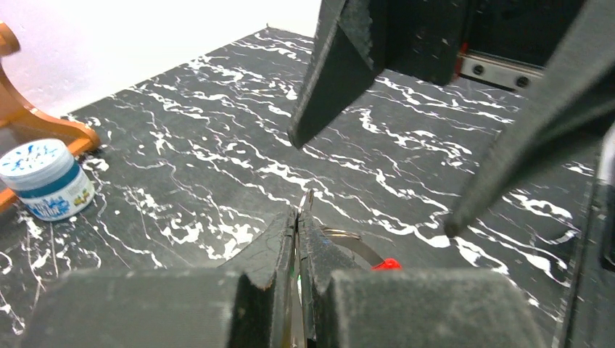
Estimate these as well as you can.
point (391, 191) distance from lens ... 36 centimeters
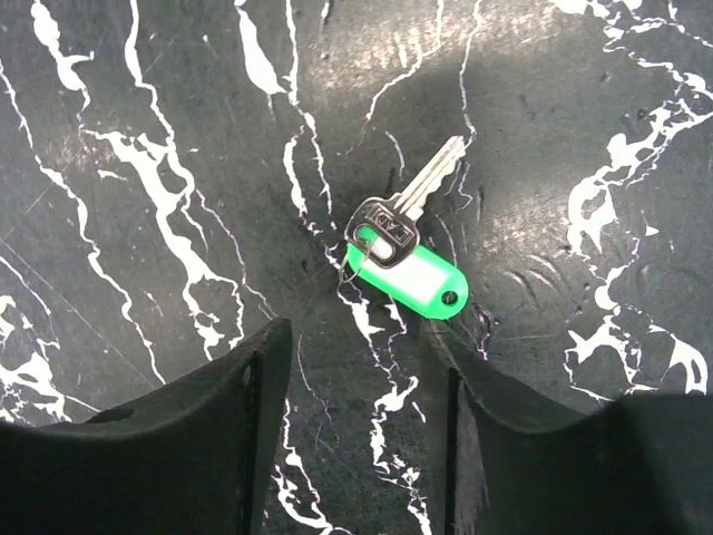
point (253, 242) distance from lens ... 19 centimeters
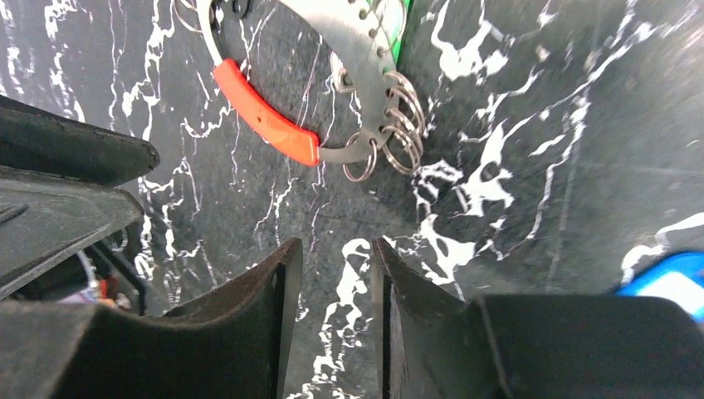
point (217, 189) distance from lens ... 25 centimeters
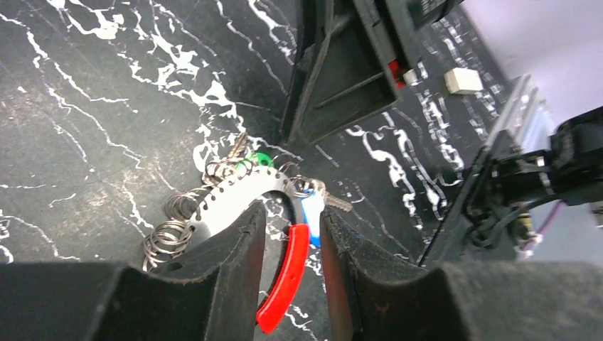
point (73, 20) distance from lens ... 20 centimeters
